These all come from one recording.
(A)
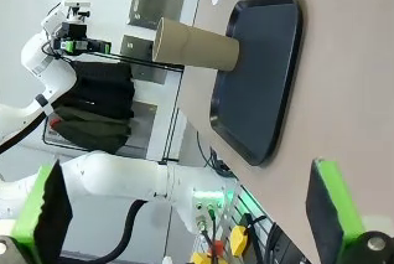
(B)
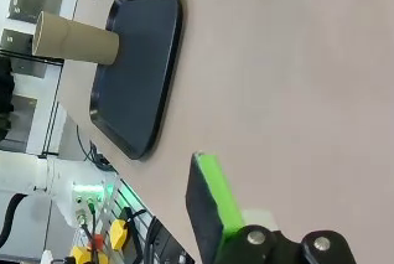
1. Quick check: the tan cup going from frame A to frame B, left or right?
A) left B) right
A)
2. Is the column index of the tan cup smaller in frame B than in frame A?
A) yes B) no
A)
